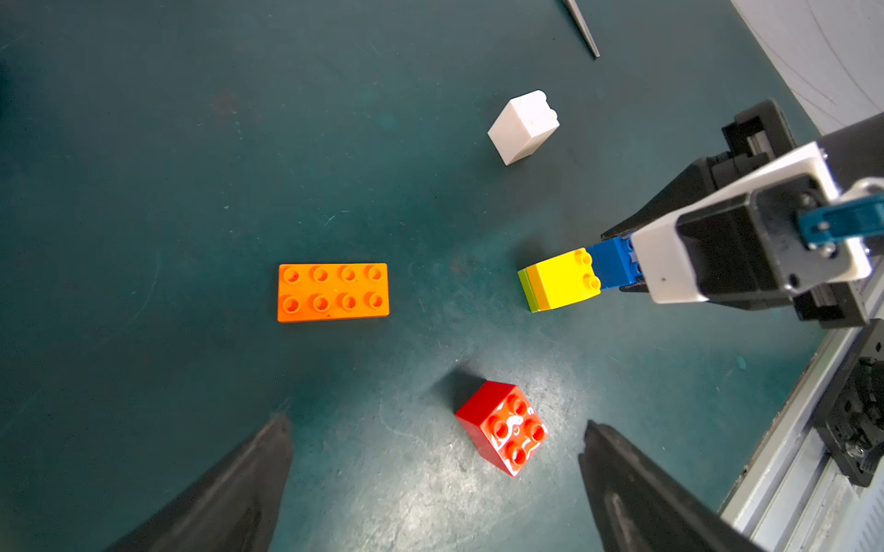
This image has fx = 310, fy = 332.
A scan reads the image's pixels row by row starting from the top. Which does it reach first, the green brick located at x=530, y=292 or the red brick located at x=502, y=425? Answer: the green brick
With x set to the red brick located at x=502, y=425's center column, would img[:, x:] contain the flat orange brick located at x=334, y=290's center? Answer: no
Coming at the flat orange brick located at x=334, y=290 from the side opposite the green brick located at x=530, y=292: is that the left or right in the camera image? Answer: left
